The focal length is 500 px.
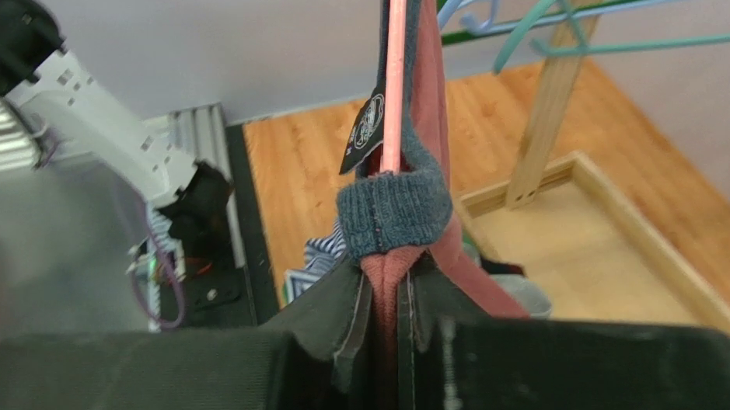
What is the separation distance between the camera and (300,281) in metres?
0.559

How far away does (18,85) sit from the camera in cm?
48.0

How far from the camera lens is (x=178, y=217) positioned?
61.7cm

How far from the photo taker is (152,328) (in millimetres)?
666

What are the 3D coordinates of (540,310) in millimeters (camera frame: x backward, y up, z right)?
(-545, -115, 192)

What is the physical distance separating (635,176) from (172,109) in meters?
0.813

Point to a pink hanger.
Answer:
[399, 42]

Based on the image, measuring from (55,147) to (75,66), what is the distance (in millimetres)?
421

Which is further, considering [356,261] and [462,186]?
[462,186]

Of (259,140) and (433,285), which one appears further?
(259,140)

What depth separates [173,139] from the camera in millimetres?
881

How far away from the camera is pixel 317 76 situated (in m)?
0.936

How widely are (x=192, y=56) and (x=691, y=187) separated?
33.48 inches

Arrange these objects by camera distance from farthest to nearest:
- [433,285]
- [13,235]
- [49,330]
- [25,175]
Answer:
[25,175] → [13,235] → [49,330] → [433,285]

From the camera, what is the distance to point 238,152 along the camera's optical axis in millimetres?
862

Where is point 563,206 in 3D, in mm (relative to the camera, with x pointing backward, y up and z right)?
(-762, -1, 307)

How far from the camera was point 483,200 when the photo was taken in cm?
74.1

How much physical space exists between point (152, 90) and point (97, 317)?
1.311ft
